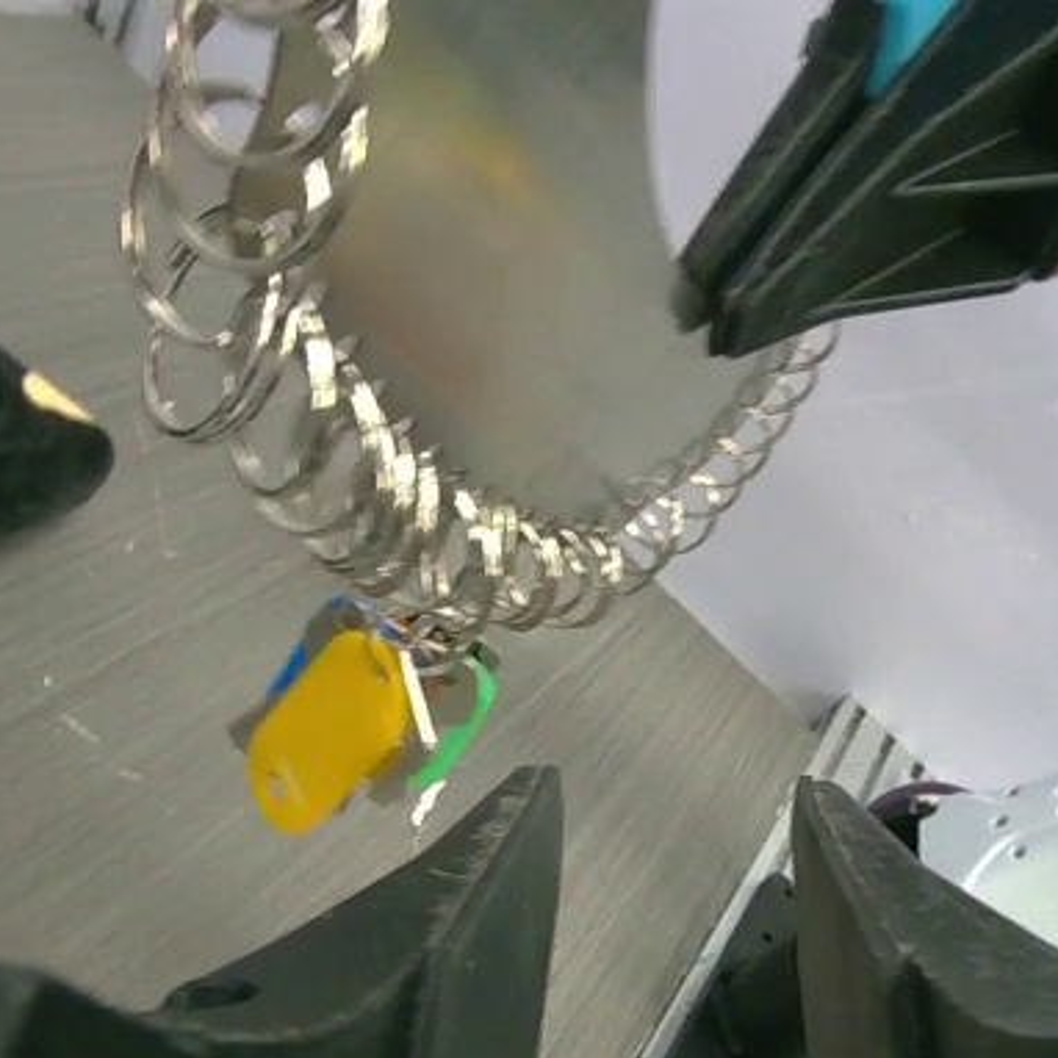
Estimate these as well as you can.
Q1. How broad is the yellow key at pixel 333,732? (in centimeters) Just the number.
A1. 1.9

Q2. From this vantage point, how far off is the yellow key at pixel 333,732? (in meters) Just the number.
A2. 0.172

